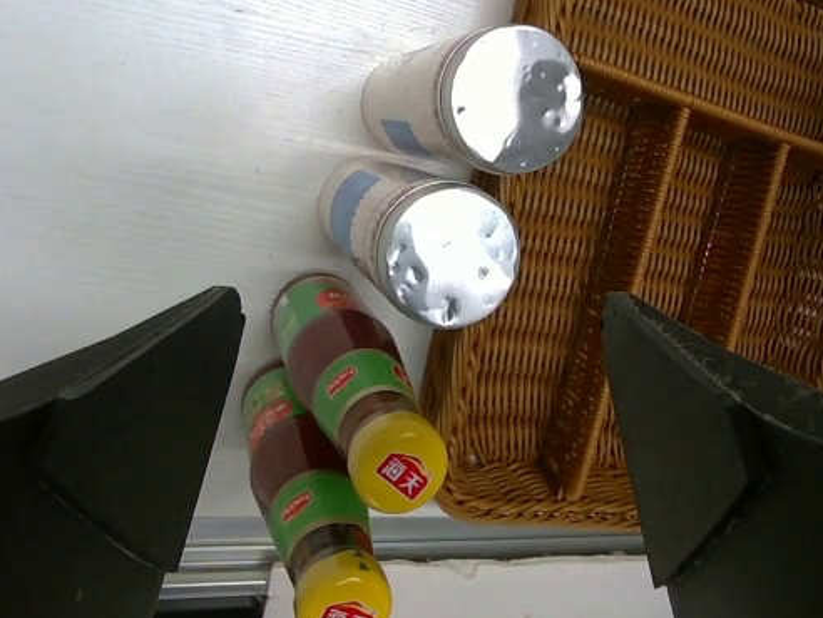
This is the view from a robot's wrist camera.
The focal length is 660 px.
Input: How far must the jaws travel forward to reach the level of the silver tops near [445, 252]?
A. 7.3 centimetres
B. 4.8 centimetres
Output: A
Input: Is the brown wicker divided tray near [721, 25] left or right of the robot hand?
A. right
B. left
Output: A
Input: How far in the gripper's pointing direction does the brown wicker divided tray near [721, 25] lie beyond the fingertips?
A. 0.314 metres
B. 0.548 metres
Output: A
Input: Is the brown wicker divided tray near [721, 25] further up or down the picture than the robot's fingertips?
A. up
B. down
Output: A
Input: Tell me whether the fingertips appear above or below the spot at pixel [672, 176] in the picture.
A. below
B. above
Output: A
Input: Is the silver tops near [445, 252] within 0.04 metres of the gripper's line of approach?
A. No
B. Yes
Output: A
